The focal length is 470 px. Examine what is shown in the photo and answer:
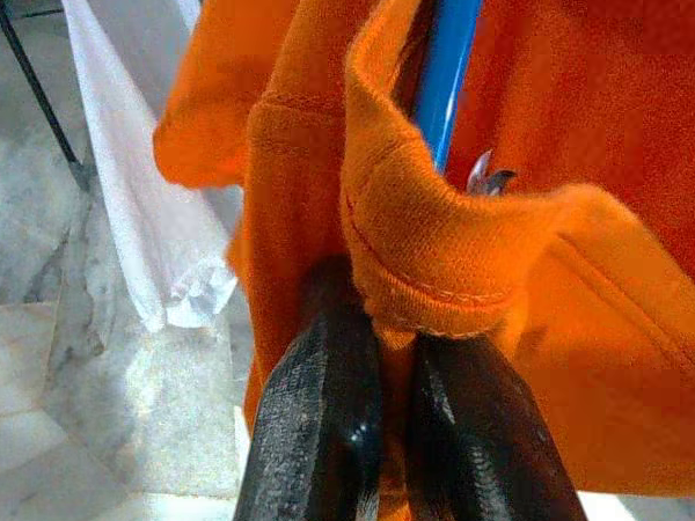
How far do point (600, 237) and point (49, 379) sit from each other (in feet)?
2.92

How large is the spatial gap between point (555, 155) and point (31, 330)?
3.018 feet

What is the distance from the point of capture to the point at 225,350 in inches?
32.97

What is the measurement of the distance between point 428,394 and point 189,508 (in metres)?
0.77

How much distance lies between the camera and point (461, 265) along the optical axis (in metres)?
0.06

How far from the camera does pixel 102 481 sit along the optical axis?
0.70 m

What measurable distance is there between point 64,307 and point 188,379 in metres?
0.26

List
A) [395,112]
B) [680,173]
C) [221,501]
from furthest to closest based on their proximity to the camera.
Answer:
[221,501] → [680,173] → [395,112]

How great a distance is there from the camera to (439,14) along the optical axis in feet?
0.28

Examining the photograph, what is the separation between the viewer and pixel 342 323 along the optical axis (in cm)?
6.5

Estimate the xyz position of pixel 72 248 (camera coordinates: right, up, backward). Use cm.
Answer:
(-53.1, 2.4, -89.5)

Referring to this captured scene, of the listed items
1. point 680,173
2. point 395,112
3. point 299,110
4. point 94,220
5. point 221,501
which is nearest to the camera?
point 395,112

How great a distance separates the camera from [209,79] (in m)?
0.11

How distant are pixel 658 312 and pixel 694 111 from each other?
0.05 metres

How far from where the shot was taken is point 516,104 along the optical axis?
0.369 feet

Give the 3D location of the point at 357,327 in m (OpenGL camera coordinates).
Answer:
(0.001, -0.009, -0.065)

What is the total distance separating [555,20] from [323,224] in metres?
0.07

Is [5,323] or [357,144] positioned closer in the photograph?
[357,144]

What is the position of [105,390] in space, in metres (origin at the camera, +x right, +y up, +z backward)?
(-0.399, -0.215, -0.767)

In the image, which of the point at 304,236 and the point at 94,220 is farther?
the point at 94,220

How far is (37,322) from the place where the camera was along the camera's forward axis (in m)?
0.81

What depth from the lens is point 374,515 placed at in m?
0.06

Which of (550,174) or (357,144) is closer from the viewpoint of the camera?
(357,144)
